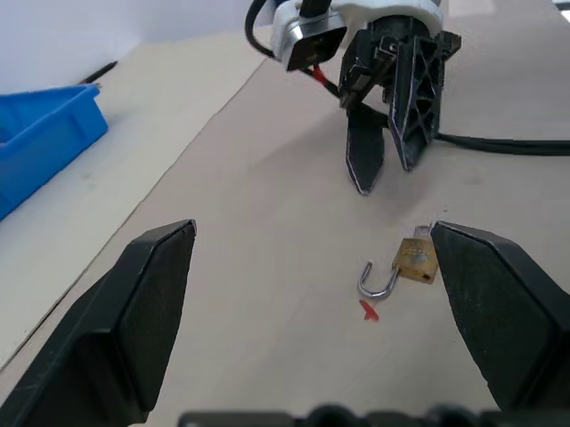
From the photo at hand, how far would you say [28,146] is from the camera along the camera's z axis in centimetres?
40.1

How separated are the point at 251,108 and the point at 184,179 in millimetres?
139

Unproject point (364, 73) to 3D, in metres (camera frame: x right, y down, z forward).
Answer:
(0.050, -0.090, 0.221)

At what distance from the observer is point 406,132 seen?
0.629 ft

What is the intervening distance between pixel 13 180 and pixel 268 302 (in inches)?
14.07

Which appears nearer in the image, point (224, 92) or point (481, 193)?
point (481, 193)

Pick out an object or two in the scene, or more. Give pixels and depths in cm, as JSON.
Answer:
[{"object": "padlock", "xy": [415, 259], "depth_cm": 20.7}]

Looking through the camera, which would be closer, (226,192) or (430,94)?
(430,94)

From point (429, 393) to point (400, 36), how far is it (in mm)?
190

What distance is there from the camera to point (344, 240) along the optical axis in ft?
0.777

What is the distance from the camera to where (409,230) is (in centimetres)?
23.0

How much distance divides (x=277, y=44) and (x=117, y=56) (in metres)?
0.724

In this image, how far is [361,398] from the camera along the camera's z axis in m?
0.161

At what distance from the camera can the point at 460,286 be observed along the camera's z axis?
89 millimetres

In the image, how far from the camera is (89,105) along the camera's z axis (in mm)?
468

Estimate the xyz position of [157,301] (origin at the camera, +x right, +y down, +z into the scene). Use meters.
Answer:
(-0.027, 0.018, 0.073)

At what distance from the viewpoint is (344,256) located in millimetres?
228

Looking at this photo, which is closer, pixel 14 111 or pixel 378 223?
pixel 378 223
